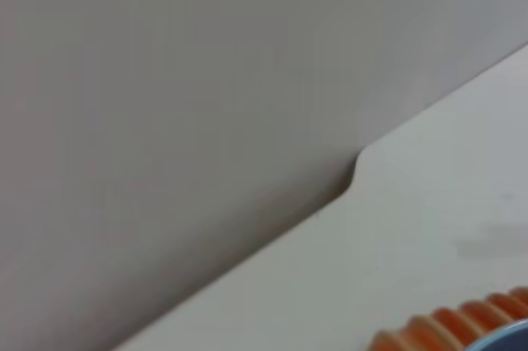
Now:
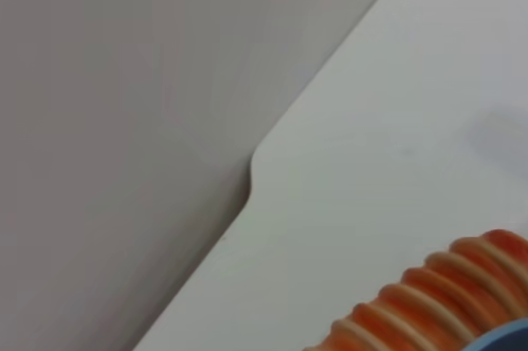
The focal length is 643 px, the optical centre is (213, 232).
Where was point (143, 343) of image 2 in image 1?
[222, 283]
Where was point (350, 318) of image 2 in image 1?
[432, 316]
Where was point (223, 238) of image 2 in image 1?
[315, 217]
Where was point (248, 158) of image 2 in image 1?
[354, 154]
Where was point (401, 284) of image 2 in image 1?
[486, 302]
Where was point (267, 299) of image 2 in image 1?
[345, 281]
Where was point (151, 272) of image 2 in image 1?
[243, 225]
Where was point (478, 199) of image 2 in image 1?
out of view
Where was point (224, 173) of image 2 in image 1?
[331, 161]
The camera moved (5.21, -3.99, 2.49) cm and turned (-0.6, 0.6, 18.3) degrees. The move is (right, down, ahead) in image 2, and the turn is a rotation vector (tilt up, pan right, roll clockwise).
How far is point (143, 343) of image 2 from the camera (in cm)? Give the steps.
In image 1: (222, 283)
Lens distortion: small
With the camera's turn undone = (222, 283) rotated by (0.6, -0.6, -18.3) degrees = (230, 272)
Disparity in x = 230 - 143 = 87 px
Pixels from centre = 230 - 213 = 17 px
Depth = (focal length * move right - pixels from centre * move ahead) / disparity = (643 * 5.21 - 17 * 2.49) / 87 = (3350.03 - 42.33) / 87 = 3307.7 / 87 = 38.0 cm
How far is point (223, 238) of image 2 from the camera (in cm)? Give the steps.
In image 1: (315, 217)
Lens distortion: small
With the camera's turn undone = (315, 217) rotated by (0.6, -0.6, -18.3) degrees = (297, 180)
Disparity in x = 297 - 223 = 74 px
Pixels from centre = 297 - 213 = 84 px
Depth = (focal length * move right - pixels from centre * move ahead) / disparity = (643 * 5.21 - 84 * 2.49) / 74 = (3350.03 - 209.16) / 74 = 3140.87 / 74 = 42.4 cm
